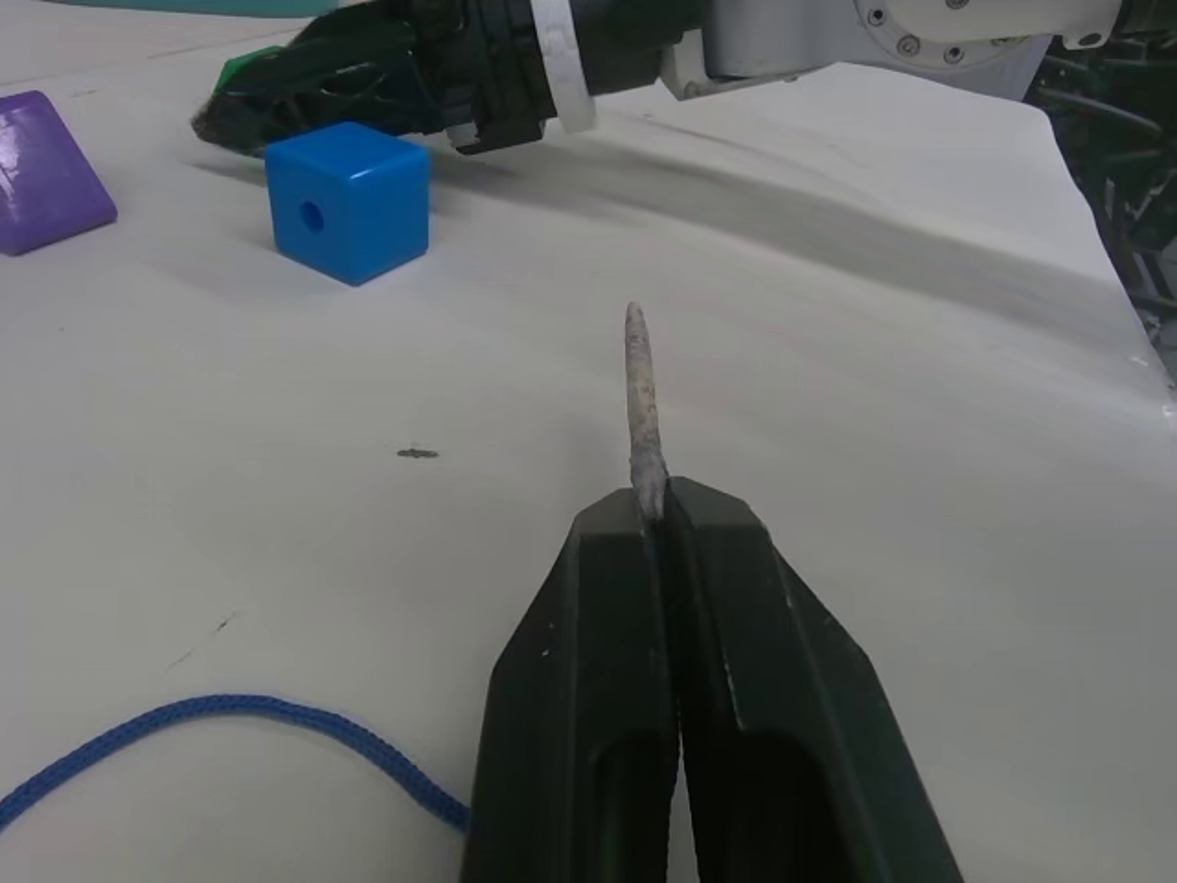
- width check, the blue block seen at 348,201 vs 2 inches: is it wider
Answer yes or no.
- no
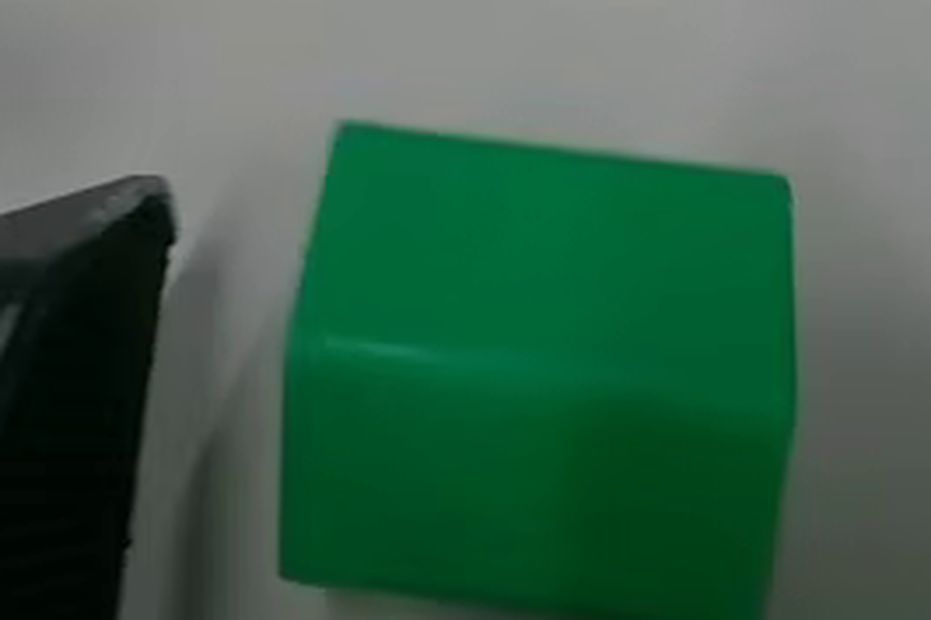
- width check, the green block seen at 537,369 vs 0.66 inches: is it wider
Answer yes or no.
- yes
